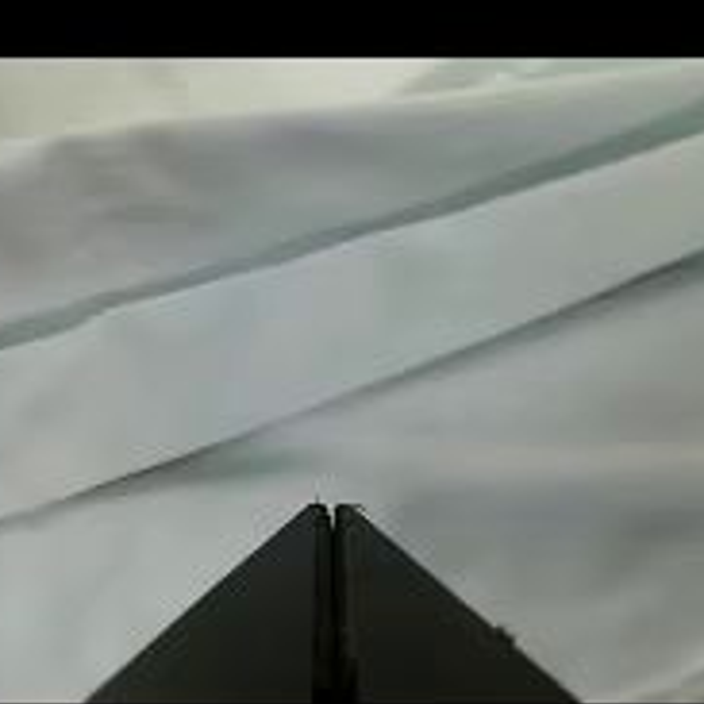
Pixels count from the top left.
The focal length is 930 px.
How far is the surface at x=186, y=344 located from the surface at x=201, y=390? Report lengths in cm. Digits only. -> 1.4
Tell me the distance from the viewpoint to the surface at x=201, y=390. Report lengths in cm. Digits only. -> 26.2
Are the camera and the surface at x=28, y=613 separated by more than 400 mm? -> no
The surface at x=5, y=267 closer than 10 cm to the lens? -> no
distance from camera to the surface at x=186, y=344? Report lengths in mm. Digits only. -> 262
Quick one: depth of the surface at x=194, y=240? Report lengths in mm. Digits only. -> 267
